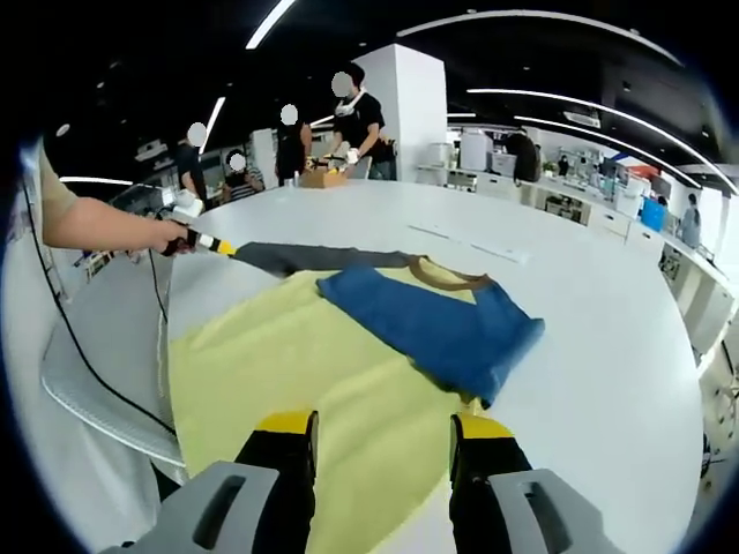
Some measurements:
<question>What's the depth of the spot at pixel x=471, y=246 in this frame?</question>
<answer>47.8 cm.</answer>
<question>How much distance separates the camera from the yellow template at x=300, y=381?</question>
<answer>22.1 cm.</answer>
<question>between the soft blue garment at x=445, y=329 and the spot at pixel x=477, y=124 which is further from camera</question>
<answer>The spot at pixel x=477, y=124.</answer>
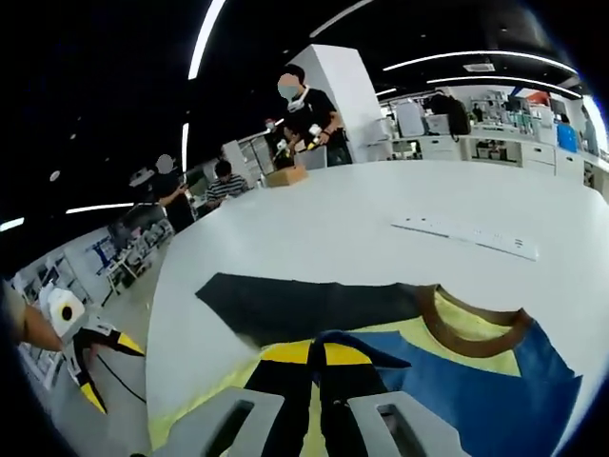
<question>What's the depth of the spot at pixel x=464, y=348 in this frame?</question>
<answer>13.3 cm.</answer>
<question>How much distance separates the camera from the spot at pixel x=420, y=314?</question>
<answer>19.2 cm.</answer>
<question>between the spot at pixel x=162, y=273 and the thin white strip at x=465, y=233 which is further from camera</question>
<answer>The spot at pixel x=162, y=273.</answer>
